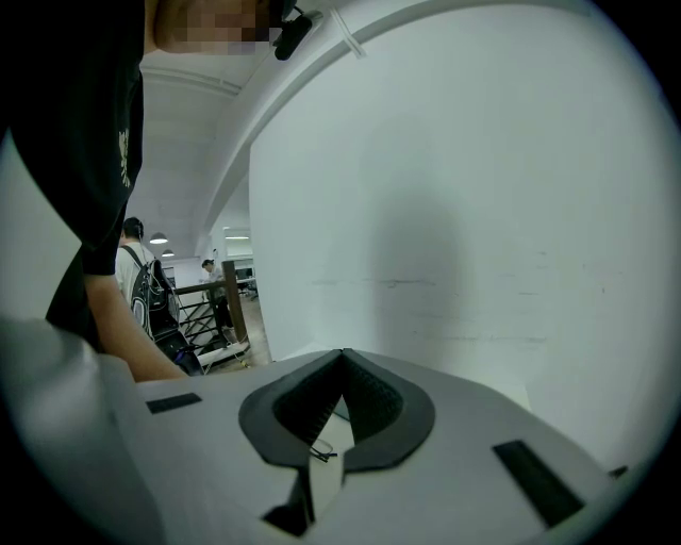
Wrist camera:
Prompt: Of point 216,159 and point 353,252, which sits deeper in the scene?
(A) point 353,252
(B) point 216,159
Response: (B) point 216,159

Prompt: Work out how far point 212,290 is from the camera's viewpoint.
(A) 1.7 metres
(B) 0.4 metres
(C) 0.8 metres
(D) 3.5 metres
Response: (A) 1.7 metres

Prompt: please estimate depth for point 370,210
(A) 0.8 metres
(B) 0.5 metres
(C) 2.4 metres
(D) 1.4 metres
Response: (B) 0.5 metres

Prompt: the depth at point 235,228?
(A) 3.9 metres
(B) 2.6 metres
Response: (A) 3.9 metres

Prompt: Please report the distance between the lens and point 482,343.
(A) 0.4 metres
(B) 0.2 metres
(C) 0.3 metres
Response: (C) 0.3 metres

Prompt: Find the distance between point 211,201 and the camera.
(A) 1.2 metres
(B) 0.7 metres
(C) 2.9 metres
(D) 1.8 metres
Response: (D) 1.8 metres

